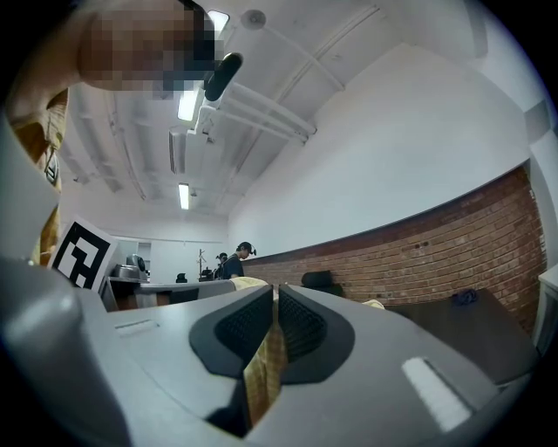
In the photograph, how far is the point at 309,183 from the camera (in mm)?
1514

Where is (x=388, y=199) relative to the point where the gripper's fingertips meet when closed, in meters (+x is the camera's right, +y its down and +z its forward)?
(0.846, -0.213, 0.725)

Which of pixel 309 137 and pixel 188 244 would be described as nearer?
pixel 309 137

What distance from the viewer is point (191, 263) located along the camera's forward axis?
336.1cm

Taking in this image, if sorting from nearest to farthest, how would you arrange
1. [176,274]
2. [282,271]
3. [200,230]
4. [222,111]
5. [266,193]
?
[222,111] < [282,271] < [266,193] < [176,274] < [200,230]

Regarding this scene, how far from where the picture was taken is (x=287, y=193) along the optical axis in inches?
73.39

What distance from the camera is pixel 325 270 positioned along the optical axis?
1374 mm

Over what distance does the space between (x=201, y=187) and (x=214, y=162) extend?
59.95 inches

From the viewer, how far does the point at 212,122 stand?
149.5 cm

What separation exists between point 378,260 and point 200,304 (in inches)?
50.64

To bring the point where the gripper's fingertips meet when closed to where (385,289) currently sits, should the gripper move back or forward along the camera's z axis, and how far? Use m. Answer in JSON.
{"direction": "forward", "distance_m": 0.738}

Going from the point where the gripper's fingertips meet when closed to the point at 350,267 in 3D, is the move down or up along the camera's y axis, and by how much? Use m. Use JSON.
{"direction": "down", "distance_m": 0.408}

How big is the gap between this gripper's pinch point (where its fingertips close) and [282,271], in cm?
205.4

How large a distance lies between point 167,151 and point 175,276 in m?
3.25

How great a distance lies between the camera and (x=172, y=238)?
128.67 inches

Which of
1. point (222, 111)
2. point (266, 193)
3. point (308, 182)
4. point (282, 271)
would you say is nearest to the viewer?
point (222, 111)

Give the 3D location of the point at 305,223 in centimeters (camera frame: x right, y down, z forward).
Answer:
(31.5, 4.3, 154.4)

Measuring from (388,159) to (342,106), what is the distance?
0.87 meters

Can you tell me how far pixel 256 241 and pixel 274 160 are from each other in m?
1.56

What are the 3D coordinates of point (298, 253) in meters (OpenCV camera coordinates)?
(0.266, 0.456, 1.754)

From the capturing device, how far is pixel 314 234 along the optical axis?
142.4 centimetres

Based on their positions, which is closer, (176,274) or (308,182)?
(308,182)

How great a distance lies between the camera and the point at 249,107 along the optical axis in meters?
1.11

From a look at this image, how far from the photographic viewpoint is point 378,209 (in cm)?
89.4

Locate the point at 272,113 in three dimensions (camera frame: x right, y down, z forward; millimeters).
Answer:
(-89, -1413, 1462)

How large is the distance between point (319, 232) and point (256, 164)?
1746 mm
